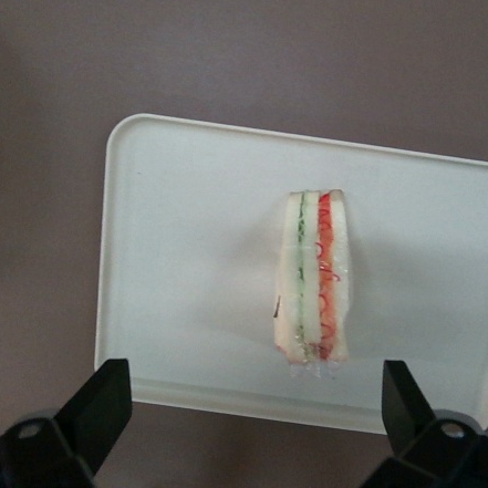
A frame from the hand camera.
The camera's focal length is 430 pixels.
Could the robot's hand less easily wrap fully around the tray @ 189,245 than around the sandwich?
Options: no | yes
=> yes
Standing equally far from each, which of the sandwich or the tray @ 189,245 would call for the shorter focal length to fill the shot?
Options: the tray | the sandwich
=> the tray
